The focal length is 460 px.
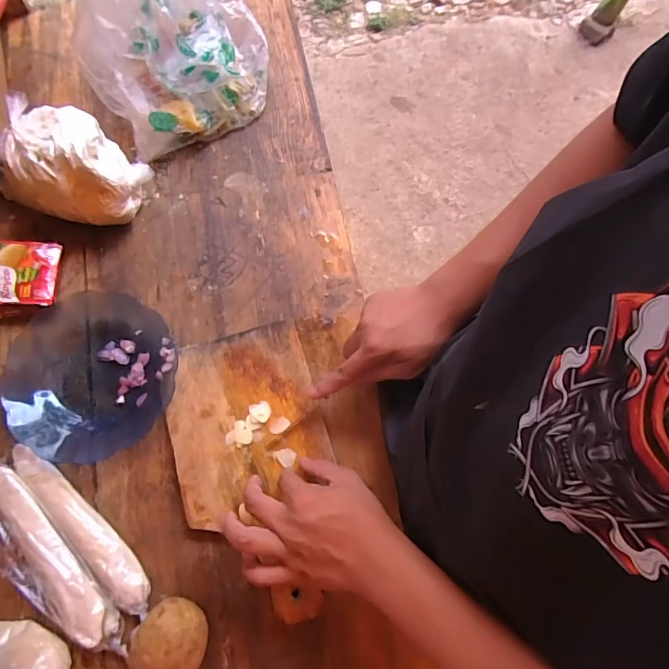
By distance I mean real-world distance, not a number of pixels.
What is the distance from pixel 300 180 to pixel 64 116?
11.21 inches

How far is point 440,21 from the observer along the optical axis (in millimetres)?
1715

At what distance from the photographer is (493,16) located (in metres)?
1.702

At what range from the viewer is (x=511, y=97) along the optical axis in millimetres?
1577

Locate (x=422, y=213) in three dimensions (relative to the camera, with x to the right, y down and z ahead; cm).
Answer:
(27.8, -39.1, 148.2)

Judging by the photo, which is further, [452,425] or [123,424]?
[123,424]

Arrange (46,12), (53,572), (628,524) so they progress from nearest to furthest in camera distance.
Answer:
(628,524) < (53,572) < (46,12)

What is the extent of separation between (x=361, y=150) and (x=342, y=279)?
1134 mm

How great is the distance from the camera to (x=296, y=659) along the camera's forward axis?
17.74 inches

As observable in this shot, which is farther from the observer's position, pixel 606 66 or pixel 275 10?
pixel 606 66

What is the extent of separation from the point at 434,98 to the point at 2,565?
167.8cm

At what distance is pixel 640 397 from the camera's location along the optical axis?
202 millimetres

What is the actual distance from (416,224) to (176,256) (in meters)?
1.060

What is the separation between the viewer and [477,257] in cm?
43.5

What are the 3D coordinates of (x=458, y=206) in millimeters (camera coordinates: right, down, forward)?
(395, -417, 1491)

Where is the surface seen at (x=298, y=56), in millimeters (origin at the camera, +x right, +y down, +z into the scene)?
(-55, -407, 650)

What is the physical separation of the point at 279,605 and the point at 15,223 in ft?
1.776

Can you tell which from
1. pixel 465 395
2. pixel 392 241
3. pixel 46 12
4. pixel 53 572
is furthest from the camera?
pixel 392 241

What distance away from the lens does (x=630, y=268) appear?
21.8cm

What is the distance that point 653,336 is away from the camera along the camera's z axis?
0.201 meters

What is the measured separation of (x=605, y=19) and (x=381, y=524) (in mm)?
1929

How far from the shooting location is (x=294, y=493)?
0.401 meters

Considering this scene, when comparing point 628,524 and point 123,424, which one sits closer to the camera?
point 628,524
